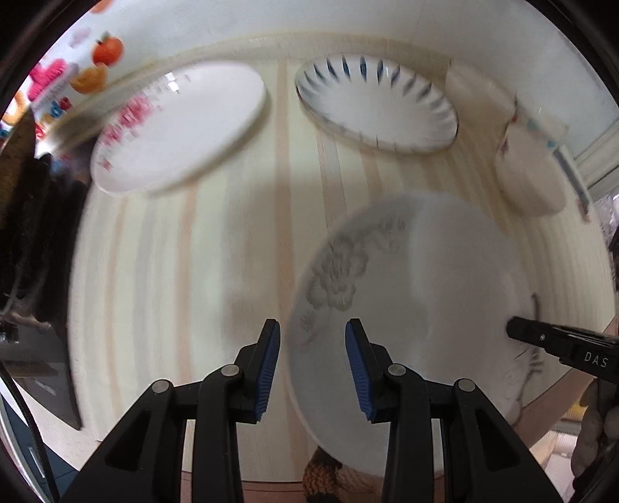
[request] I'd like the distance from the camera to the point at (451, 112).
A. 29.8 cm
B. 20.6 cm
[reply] B
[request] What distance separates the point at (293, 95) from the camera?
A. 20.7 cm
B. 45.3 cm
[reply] A
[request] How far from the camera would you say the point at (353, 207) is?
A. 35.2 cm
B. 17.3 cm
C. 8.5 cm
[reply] B
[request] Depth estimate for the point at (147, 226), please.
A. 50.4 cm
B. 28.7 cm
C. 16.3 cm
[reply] C
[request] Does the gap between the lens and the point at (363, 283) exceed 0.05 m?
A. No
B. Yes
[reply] B
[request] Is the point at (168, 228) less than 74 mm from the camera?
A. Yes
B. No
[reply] B
